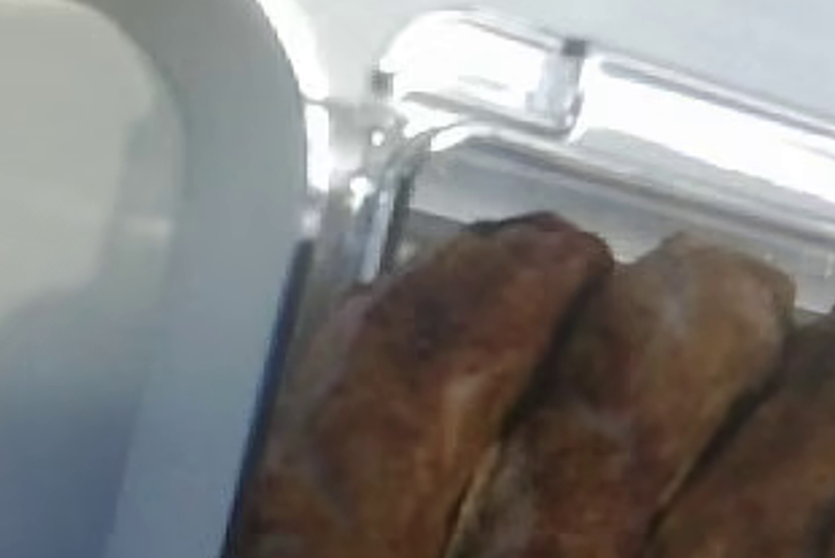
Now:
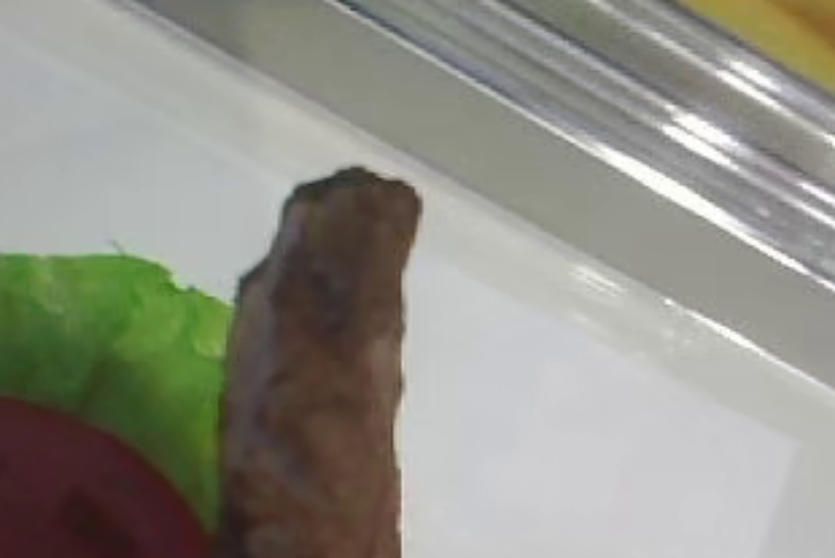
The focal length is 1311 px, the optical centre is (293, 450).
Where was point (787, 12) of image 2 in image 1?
out of view
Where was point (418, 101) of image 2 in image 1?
out of view
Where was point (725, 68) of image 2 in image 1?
out of view
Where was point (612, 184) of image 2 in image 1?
out of view
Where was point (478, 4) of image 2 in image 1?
out of view
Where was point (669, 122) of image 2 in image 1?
out of view
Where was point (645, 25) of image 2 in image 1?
out of view
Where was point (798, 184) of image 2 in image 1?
out of view
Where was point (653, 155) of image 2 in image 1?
out of view
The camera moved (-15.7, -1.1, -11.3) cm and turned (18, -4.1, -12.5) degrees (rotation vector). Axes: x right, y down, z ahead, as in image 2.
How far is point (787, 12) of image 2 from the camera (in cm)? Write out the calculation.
Match in image 1: out of view, so can't triangulate
Estimated depth: about 24.0 cm
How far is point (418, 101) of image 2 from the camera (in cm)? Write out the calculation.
Match in image 1: out of view, so can't triangulate
Estimated depth: about 24.8 cm
